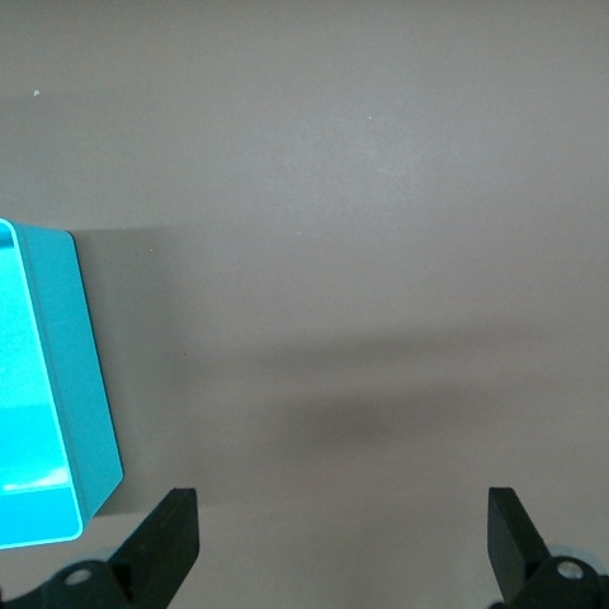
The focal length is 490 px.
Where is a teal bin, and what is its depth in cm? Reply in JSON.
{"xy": [43, 462], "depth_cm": 58.0}
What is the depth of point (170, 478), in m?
0.59
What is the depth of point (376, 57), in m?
0.52
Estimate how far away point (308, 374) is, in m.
0.57
